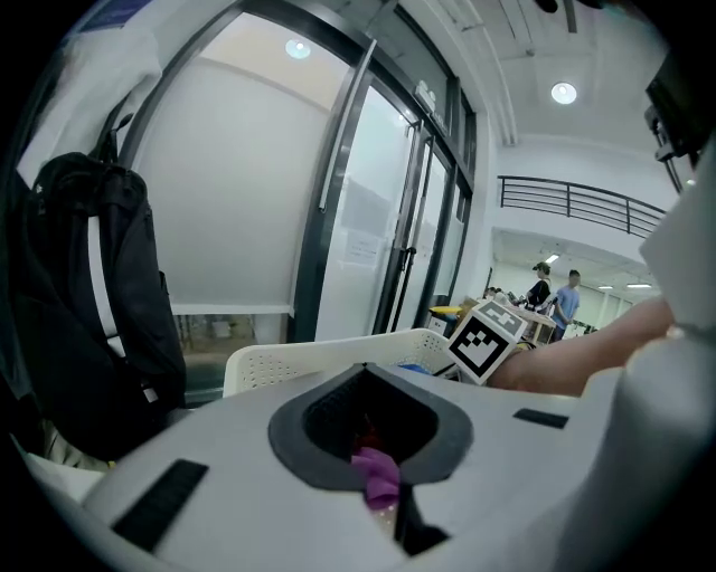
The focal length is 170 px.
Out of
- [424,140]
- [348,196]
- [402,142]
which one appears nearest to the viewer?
[348,196]

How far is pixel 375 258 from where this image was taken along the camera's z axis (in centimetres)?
128.8

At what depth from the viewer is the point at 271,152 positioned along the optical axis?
63.9cm

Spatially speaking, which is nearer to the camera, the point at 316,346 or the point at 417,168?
the point at 316,346

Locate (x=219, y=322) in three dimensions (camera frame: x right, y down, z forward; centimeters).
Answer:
(-75.7, 21.6, 74.4)

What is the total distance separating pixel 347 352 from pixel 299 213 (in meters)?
0.809

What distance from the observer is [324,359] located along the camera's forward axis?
21.9 centimetres

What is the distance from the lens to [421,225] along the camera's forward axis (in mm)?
1473

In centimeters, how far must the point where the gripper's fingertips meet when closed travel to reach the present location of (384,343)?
17.9

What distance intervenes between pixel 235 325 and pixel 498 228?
4510 millimetres

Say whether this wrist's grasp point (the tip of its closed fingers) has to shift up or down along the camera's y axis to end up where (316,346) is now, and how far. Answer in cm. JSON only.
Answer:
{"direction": "down", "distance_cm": 3.1}

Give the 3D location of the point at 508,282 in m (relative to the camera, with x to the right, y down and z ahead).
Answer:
(3.951, -0.011, 3.649)

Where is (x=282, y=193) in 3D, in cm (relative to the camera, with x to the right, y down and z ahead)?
(-38.7, -44.3, 74.1)

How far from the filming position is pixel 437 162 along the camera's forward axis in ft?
5.148

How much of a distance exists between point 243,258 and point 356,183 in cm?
79.2

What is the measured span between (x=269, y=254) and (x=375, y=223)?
0.752 m

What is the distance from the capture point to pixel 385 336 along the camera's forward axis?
277mm

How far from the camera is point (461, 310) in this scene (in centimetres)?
212.5

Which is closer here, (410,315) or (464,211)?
(410,315)

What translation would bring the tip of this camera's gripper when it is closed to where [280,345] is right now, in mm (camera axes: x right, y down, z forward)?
(-103, 22, 74)

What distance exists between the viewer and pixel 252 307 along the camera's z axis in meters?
0.794

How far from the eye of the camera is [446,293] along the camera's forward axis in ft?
8.721

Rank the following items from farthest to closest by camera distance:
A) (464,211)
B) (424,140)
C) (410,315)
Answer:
(464,211)
(410,315)
(424,140)

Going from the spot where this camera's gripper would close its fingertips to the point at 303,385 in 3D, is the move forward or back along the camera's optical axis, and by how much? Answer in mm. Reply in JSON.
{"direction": "back", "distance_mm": 33}

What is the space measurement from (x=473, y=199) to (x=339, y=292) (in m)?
2.860

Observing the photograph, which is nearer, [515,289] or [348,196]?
[348,196]

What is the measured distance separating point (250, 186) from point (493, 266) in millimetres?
5311
